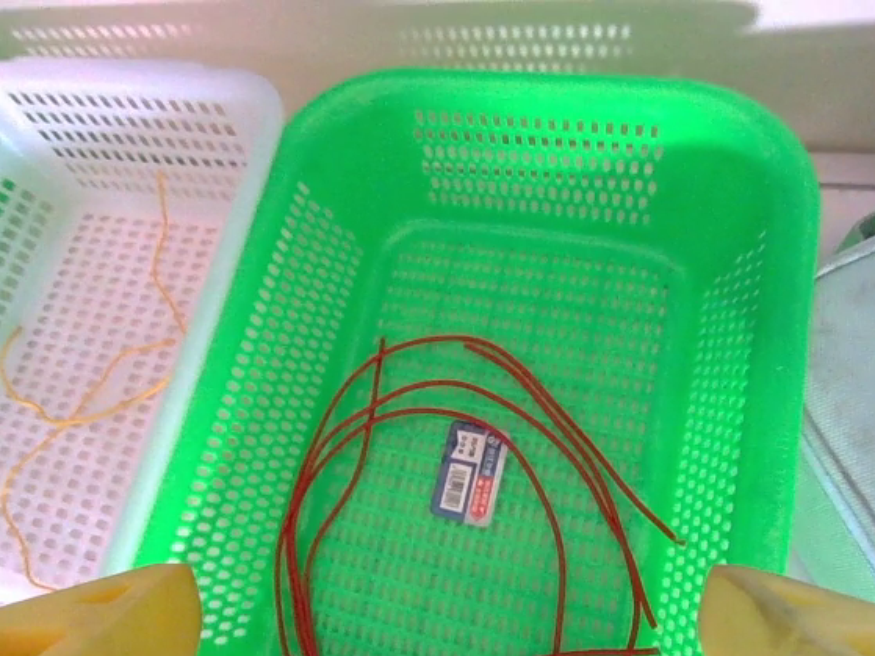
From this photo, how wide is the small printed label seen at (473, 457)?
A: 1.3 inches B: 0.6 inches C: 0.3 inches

A: 1.3 inches

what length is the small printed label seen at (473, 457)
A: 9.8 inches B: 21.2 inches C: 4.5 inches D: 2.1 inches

D: 2.1 inches

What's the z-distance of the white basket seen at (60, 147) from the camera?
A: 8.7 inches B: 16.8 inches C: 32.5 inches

B: 16.8 inches

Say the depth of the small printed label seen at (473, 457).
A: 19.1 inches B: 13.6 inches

B: 13.6 inches

